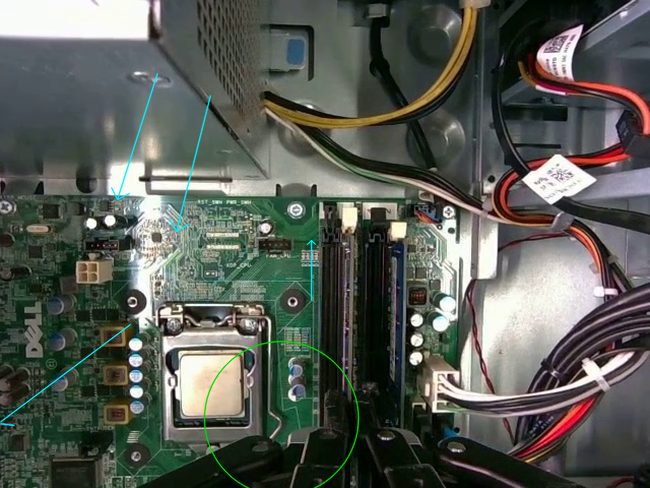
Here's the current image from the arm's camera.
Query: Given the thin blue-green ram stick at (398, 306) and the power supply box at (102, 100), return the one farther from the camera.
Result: thin blue-green ram stick
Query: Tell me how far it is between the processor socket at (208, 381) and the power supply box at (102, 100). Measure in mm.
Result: 147
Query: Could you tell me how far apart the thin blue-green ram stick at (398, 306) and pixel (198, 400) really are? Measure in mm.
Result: 103
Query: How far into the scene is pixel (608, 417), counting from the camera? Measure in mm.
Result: 223
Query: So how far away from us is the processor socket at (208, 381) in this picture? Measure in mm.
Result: 188
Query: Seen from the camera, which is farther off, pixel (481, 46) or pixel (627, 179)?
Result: pixel (481, 46)
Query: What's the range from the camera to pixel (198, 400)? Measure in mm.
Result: 188
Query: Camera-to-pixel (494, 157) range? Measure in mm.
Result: 199
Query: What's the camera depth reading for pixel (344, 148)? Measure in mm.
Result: 200
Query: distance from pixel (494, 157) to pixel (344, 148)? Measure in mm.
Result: 75
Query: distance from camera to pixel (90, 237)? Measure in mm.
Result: 186
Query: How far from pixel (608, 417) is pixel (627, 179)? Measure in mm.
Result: 178
